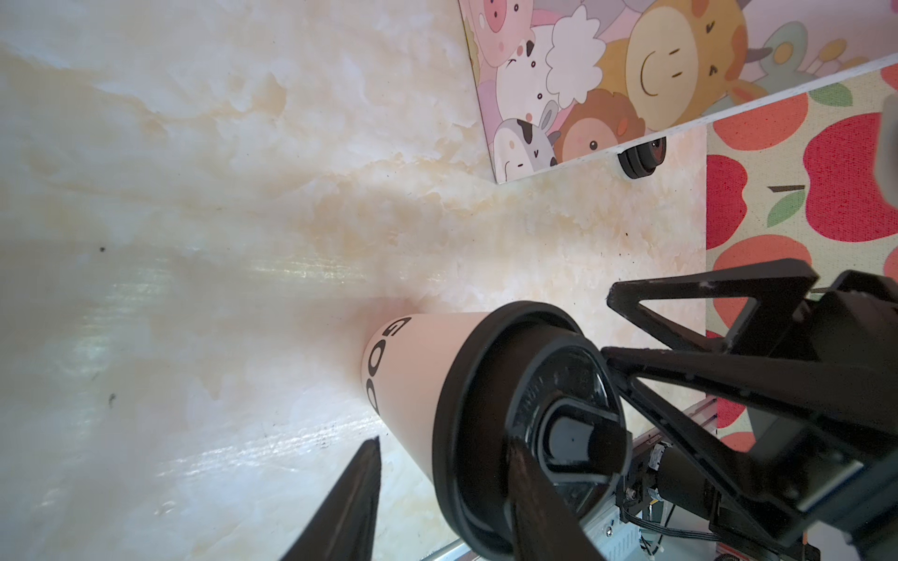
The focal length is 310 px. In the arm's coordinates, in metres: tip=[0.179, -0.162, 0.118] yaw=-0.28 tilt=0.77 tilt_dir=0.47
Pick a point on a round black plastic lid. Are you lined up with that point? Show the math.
Round black plastic lid: pixel (501, 388)
Where the gripper would land, going straight down: (426, 446)
Gap right in the picture: about 0.020 m
Gap up in the picture: about 0.016 m
Picture right, in the arm's axes = (cos(yaw), sin(yaw)) = (cos(-0.28), sin(-0.28)) = (0.961, -0.276)
Picture up, in the arm's axes = (-sin(yaw), cos(yaw)) = (0.276, 0.961)
Move = gap right * picture right + gap up * picture up = 0.020 * (0.961, -0.276) + 0.016 * (0.276, 0.961) = (0.024, 0.010) m
New position = tip + move = (0.179, -0.162) + (0.024, 0.010) = (0.203, -0.152) m
Distance to move = sqrt(0.024^2 + 0.010^2) = 0.026 m
Lined up (within 0.02 m)? 0.026 >= 0.02, so no
